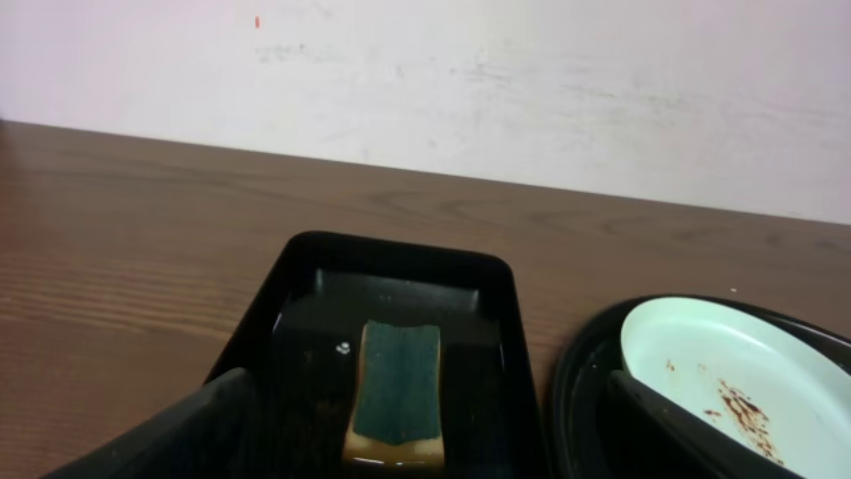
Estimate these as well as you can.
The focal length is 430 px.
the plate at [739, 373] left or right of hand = right
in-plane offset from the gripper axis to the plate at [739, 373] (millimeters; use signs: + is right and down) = (246, 171)
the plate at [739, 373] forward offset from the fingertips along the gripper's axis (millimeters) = 187
